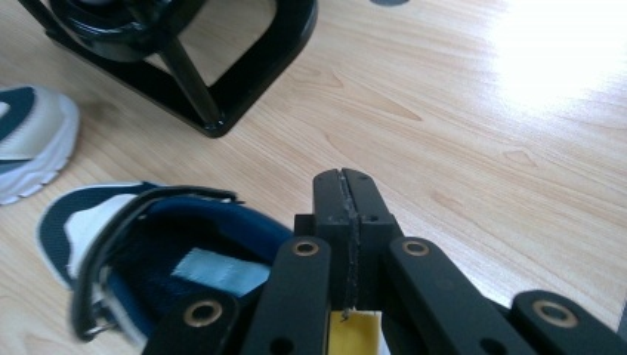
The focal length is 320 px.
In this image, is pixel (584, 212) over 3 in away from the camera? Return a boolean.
true
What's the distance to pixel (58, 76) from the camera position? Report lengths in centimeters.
Roughly 33.0 cm.
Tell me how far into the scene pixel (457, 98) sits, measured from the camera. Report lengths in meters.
Pixel (457, 98) sits about 0.256 m away.
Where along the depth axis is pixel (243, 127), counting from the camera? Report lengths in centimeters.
Depth: 26.9 cm.
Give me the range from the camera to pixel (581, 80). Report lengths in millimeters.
Roughly 249 mm from the viewpoint.
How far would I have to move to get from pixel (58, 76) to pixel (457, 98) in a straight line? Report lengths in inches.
About 15.3 in, straight-line.
